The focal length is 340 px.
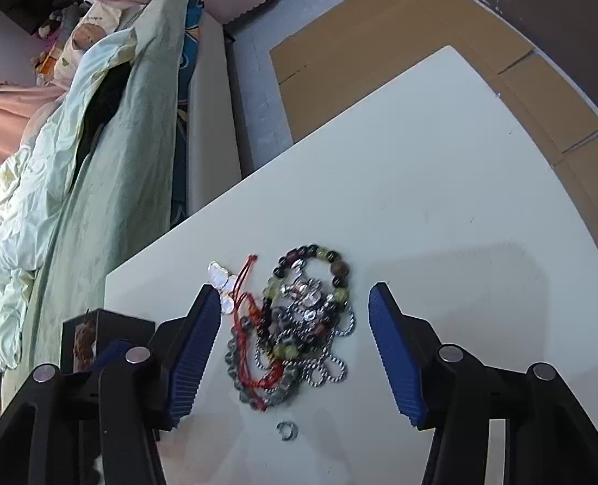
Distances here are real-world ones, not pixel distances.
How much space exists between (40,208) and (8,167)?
0.827 metres

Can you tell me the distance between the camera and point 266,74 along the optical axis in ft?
3.691

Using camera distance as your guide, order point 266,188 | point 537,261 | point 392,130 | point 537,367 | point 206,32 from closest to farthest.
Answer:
point 537,367, point 537,261, point 392,130, point 266,188, point 206,32

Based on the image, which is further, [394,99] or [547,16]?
[547,16]

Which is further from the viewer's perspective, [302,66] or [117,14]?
[117,14]

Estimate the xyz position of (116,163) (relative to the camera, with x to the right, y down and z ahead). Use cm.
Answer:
(-33.4, -13.7, 53.2)

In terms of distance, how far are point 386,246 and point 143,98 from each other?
670 mm

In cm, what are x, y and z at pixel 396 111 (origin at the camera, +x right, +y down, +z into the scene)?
(6.5, -8.5, 20.2)

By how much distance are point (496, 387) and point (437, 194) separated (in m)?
0.124

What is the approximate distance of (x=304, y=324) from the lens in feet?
0.635

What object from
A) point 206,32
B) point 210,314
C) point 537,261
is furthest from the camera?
point 206,32

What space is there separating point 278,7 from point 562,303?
63.93 inches

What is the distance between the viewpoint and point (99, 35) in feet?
4.098

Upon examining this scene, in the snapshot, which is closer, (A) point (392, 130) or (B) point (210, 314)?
(B) point (210, 314)

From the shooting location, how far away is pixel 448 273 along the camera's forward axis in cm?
15.8

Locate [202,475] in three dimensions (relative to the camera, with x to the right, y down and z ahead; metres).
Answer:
(-0.073, 0.186, 0.208)

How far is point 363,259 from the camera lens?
0.624 feet

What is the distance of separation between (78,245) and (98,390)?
0.561 m

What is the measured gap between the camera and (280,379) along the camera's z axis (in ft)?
0.645

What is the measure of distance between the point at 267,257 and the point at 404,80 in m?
0.158

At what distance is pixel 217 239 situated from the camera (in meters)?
0.273

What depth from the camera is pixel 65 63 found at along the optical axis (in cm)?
131.7

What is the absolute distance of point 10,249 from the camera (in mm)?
675
